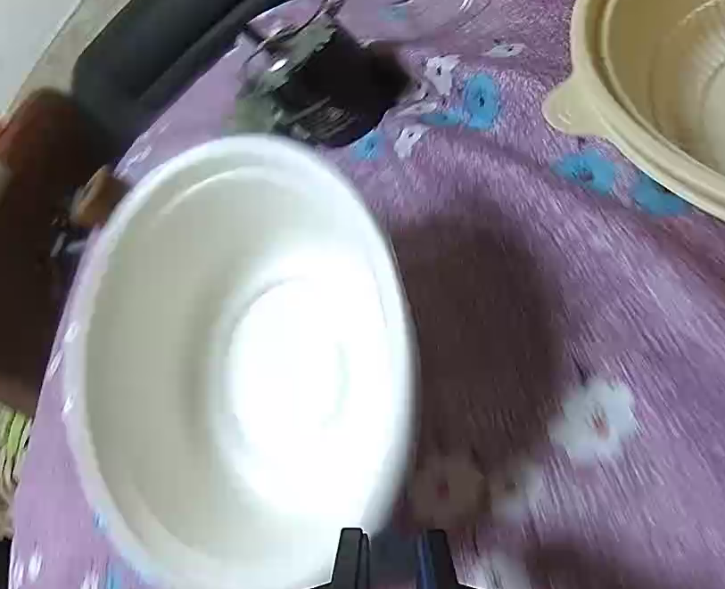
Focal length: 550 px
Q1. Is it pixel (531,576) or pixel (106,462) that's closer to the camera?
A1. Pixel (531,576)

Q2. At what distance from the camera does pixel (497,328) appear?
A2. 17.1 cm

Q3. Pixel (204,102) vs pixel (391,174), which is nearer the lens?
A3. Pixel (391,174)

